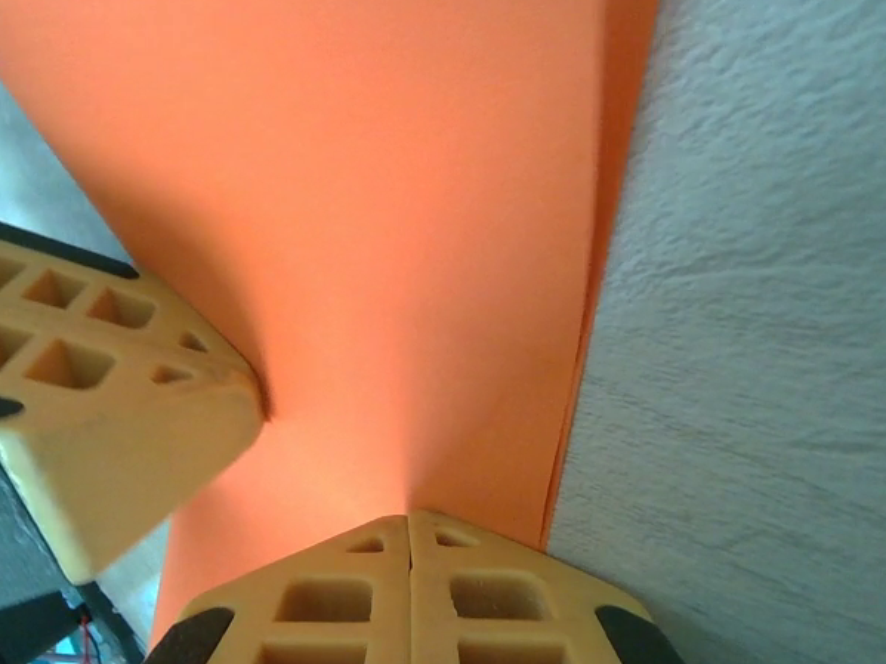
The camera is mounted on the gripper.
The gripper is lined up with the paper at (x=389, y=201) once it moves 0.3 cm to the left and 5.5 cm up.
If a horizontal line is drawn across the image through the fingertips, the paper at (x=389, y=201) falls above it.
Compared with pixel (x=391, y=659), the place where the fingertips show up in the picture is higher.
